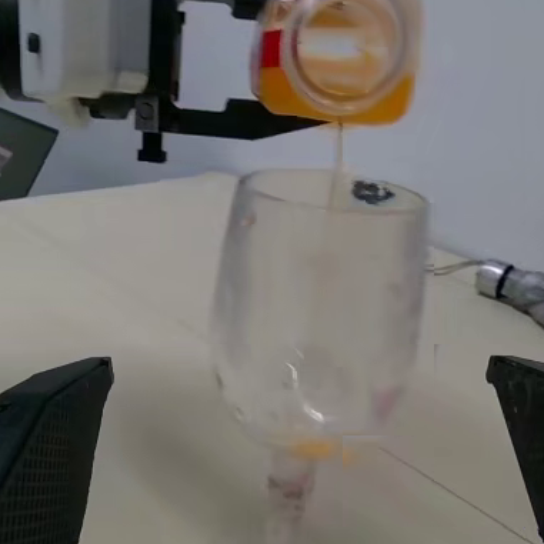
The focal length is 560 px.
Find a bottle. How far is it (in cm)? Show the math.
Pixel: (326, 82)
Endpoints: (258, 37), (418, 59)
Span in pixels = √((418 - 258)² + (59 - 37)²) = 162 px
Physical span ≈ 5.3 cm
Distance from the camera = focal length · physical span / span in pixels = 560 · 5.3 / 162 = 18.3 cm
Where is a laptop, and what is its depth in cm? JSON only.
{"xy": [9, 146], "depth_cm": 108.6}
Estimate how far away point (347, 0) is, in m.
0.17
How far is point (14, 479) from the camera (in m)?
0.07
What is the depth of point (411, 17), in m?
0.18
